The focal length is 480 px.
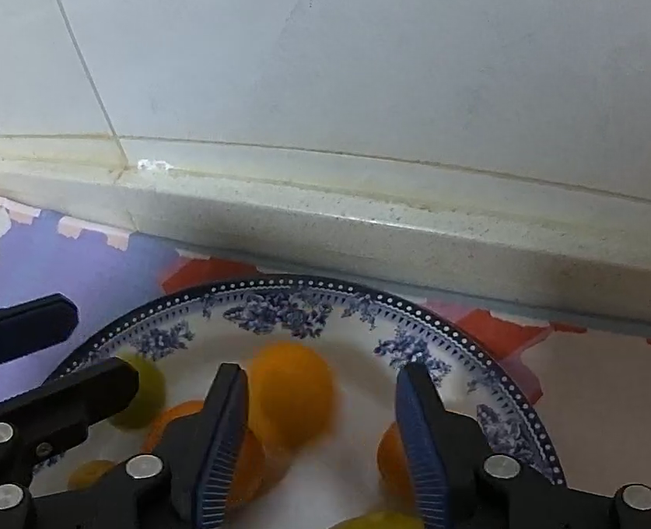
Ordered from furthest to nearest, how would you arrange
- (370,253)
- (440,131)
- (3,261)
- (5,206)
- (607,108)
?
(5,206)
(3,261)
(370,253)
(440,131)
(607,108)

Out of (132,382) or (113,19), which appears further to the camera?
(113,19)

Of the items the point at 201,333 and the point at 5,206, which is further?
the point at 5,206

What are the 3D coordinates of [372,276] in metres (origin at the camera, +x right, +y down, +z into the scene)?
(0.020, 0.005, 0.206)

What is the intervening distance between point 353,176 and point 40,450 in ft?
0.48

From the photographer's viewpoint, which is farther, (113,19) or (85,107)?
(85,107)

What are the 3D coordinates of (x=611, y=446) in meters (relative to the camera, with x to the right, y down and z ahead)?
(0.105, 0.068, 0.144)

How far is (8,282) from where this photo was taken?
0.25 metres

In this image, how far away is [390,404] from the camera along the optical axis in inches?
6.78

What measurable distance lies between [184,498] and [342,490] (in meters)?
0.10

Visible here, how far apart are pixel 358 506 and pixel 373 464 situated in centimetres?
1.7

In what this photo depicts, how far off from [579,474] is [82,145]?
0.932ft

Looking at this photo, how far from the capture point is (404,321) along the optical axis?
188mm

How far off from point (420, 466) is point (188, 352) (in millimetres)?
131

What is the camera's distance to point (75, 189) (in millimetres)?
248

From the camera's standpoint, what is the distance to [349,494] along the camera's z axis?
0.15 metres

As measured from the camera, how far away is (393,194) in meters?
0.19

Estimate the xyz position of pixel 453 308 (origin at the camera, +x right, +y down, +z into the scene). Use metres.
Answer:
(0.052, 0.018, 0.190)

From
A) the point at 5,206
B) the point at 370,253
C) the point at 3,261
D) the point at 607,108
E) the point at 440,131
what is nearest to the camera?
the point at 607,108

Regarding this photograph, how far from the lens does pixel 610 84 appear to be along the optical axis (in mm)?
121

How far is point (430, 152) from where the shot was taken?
0.17 metres

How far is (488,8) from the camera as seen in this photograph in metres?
0.12

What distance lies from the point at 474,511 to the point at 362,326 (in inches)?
4.76
